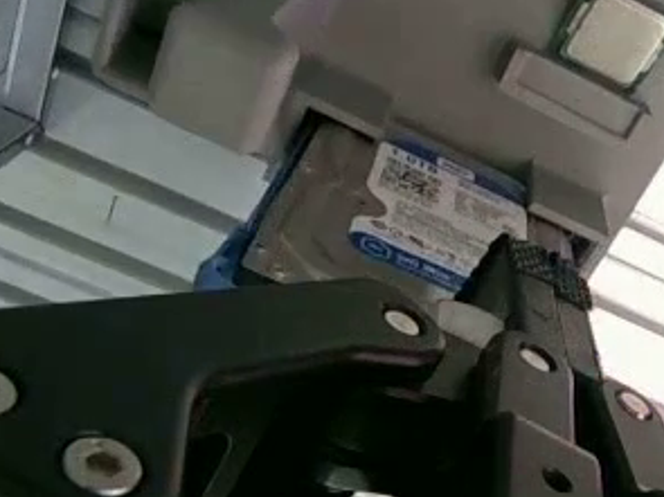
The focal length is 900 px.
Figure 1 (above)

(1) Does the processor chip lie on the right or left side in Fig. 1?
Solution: Right
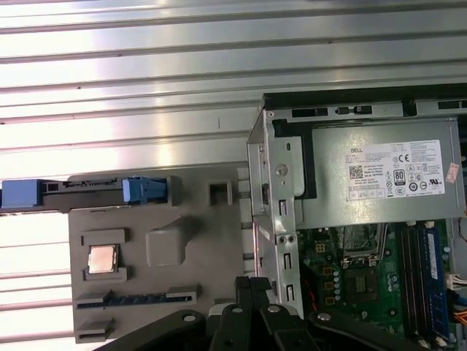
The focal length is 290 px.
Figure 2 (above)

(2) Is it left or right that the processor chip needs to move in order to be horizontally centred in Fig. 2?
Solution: Right
